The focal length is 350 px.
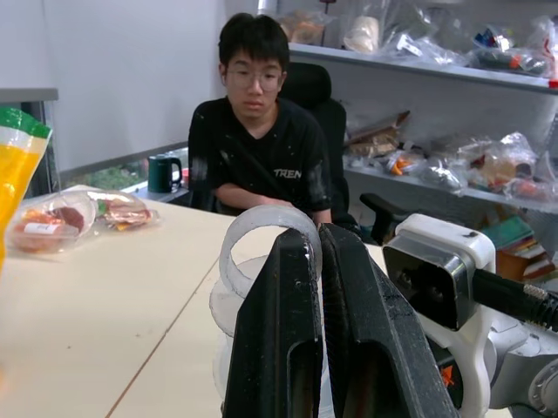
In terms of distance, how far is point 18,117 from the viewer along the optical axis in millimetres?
325

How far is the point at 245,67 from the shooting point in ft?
2.810

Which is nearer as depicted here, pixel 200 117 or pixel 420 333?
pixel 420 333

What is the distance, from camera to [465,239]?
0.151 meters

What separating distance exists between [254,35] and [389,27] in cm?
80.3

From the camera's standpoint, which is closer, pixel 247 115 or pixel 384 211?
pixel 247 115

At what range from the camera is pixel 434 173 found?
1.439 m

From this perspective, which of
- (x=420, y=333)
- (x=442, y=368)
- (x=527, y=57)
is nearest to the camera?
(x=420, y=333)

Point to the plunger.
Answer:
(262, 236)

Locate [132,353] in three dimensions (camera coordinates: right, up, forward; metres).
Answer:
(-0.148, -0.146, 0.350)

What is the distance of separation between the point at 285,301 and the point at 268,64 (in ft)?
2.888

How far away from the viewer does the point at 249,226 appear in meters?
0.101

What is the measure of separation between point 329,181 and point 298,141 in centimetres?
15.6

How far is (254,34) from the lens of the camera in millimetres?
839

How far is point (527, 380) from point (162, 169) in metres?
1.450

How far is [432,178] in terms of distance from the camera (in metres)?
1.449

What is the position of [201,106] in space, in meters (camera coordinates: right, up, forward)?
(-0.214, 0.299, 0.980)

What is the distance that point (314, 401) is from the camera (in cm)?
6.2
